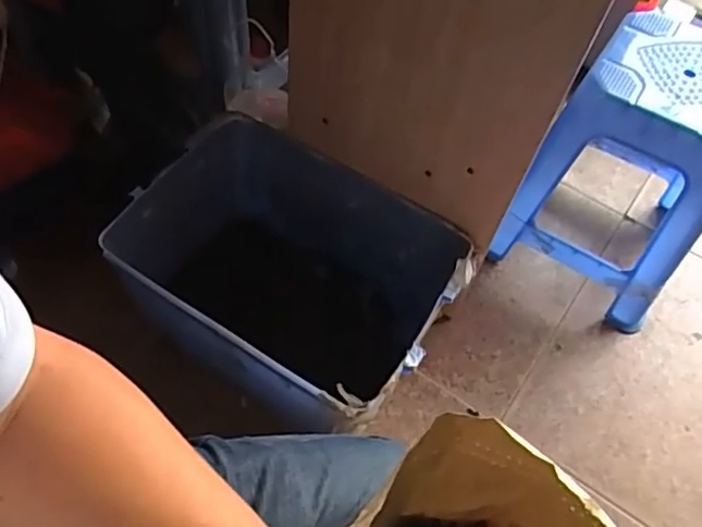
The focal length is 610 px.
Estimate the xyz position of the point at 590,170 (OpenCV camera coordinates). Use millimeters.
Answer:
(565, -220, 1469)

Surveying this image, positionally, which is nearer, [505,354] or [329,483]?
[329,483]

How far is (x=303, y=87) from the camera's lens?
1056 millimetres

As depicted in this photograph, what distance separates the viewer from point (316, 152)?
1.083 m

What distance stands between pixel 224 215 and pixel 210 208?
31 mm

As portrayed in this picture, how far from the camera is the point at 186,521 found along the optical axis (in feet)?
0.881

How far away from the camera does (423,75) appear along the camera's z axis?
87.0 cm

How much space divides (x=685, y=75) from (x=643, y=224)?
1.538 ft

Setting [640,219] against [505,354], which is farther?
[640,219]

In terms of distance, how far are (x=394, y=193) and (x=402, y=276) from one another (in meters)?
0.193

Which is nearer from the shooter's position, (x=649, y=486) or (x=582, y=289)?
(x=649, y=486)

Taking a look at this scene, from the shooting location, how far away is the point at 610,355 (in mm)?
1198

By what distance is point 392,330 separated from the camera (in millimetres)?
1209

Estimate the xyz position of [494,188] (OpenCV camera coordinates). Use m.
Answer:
(0.211, -0.110, 0.908)

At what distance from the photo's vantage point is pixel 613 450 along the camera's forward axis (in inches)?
43.72

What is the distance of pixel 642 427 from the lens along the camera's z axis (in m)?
1.135

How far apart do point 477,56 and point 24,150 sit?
2.568 feet

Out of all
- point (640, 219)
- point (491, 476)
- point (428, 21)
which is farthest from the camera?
point (640, 219)

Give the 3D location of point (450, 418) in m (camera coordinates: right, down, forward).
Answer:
(0.072, 0.114, 0.452)

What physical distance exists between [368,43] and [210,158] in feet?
1.265

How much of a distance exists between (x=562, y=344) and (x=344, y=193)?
52.7 centimetres

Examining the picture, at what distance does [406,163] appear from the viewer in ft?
3.245

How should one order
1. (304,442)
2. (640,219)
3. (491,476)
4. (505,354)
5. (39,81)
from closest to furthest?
(491,476) → (304,442) → (39,81) → (505,354) → (640,219)
